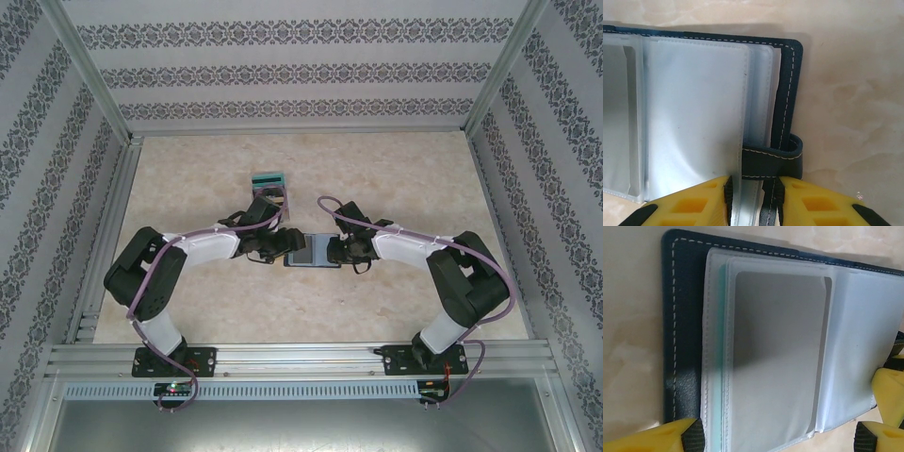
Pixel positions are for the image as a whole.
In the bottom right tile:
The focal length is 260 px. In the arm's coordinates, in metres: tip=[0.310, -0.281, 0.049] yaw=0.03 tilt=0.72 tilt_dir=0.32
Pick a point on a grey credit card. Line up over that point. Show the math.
Grey credit card: pixel (776, 369)
Going straight down, the gripper lands at: (744, 406)
Gap right in the picture ~ 0.016 m
Gap up in the picture ~ 0.014 m
Picture right, in the arm's axes = (cos(yaw), sin(yaw)) = (cos(0.03), sin(0.03)) = (1.000, 0.030)
Picture up, in the arm's axes = (-sin(yaw), cos(yaw)) = (-0.030, 1.000)
Move = gap right * picture right + gap up * picture up = 0.016 * (1.000, 0.030) + 0.014 * (-0.030, 1.000) = (0.016, 0.014) m
Target = tip + move = (0.310, -0.281) + (0.016, 0.014) = (0.326, -0.267) m
Length of the move = sqrt(0.016**2 + 0.014**2) = 0.021 m
Lined up already (within 0.02 m)? 0.021 >= 0.02, so no
